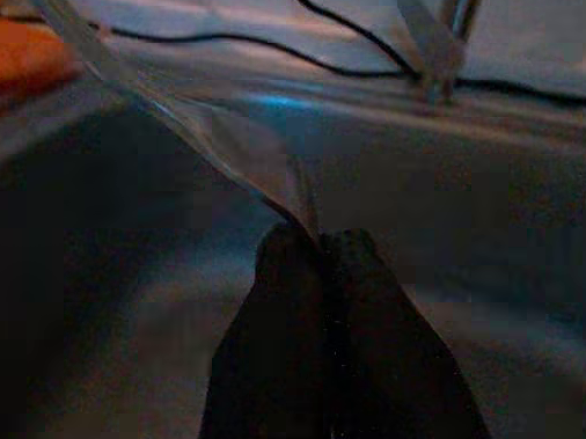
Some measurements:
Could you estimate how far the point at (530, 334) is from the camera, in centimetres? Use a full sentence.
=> The point at (530, 334) is at a depth of 35.3 centimetres.
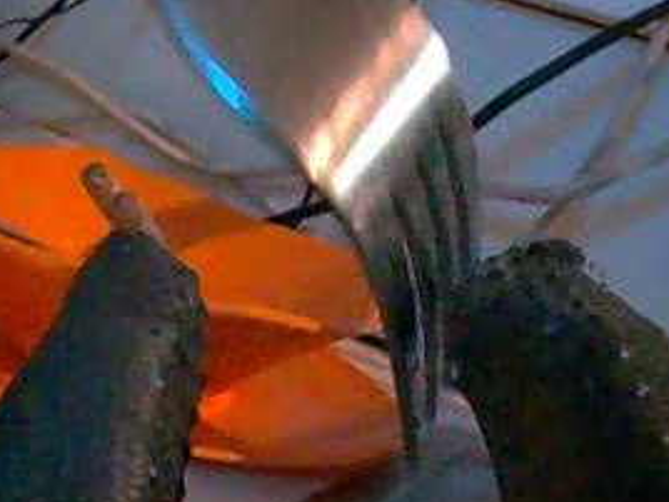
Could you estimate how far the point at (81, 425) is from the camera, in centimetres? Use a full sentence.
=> The point at (81, 425) is at a depth of 6.9 centimetres.
